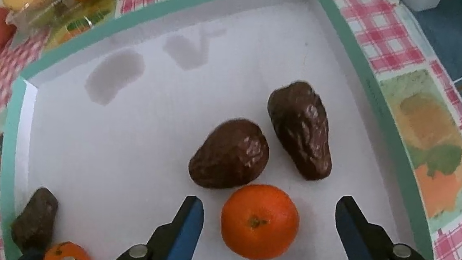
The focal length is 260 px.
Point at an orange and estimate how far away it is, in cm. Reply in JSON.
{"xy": [258, 218], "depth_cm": 11.3}
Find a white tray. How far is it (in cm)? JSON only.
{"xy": [112, 154], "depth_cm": 16.0}
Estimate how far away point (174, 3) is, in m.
0.174
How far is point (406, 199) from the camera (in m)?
0.129
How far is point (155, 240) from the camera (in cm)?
7.9
